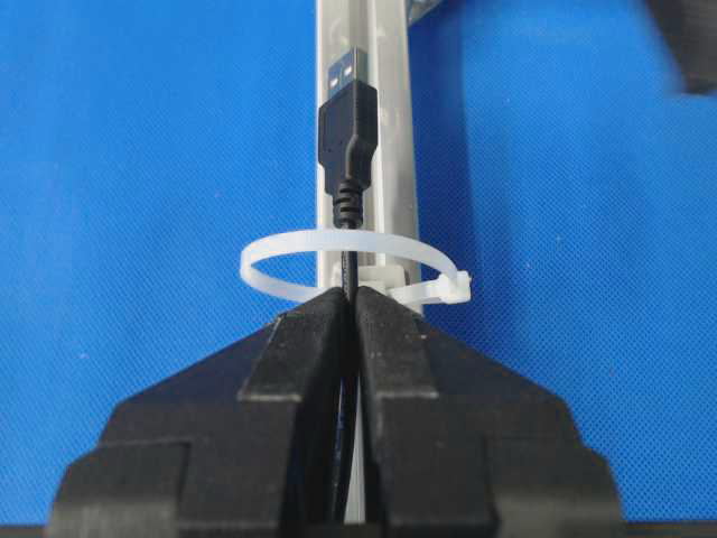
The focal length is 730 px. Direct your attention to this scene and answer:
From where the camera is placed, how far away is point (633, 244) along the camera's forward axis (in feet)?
0.777

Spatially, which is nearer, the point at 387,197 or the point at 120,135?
the point at 387,197

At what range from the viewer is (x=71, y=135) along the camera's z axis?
10.01 inches

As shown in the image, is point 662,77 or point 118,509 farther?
point 662,77

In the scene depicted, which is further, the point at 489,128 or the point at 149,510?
the point at 489,128

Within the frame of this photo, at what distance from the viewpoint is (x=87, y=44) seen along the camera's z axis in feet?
0.886

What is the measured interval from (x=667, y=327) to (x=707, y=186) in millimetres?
55

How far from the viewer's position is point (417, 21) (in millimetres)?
274

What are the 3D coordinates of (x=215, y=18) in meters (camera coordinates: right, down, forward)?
(-0.052, -0.098, 0.275)

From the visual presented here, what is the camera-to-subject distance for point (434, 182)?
247 millimetres

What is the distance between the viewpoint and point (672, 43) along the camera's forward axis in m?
0.266

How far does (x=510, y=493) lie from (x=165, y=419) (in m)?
0.036

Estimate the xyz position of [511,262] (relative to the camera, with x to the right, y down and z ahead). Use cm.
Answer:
(5.1, -0.5, 23.5)

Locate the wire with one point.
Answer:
[350,122]

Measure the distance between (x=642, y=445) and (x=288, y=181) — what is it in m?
0.138

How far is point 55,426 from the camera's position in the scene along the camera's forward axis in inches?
8.45

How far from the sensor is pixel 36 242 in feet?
0.780

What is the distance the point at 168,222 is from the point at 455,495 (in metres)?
0.191
